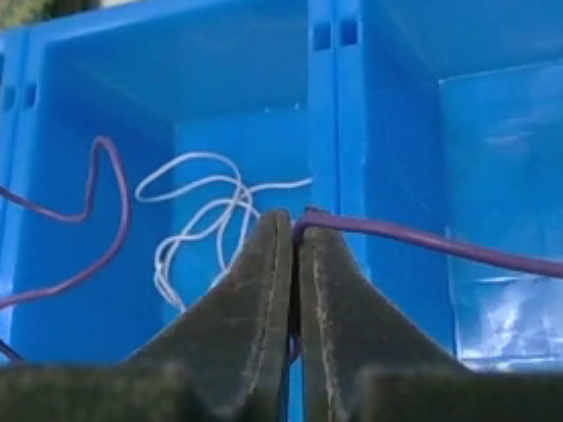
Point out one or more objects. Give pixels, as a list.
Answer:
- purple cable [551, 274]

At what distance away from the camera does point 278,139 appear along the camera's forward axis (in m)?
0.42

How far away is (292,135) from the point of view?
42.0 cm

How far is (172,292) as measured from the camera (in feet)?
1.38

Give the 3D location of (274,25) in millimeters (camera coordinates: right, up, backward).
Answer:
(-3, 80, -341)

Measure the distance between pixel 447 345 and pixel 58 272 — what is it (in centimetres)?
17.4

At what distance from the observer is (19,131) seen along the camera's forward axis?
0.36 metres

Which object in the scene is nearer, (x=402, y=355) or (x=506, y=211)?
(x=402, y=355)

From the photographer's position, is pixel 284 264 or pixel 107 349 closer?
pixel 284 264

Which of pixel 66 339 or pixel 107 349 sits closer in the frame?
pixel 66 339

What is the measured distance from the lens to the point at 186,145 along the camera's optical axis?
44.7 cm

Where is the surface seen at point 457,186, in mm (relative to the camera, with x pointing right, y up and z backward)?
(84, 12, -378)

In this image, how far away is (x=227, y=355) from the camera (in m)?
0.08

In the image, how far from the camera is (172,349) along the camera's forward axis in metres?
0.09

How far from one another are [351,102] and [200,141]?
0.559 ft

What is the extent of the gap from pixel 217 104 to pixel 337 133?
14.9 centimetres

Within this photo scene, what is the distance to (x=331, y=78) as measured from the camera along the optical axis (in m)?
0.29

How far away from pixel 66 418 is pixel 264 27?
1.055ft
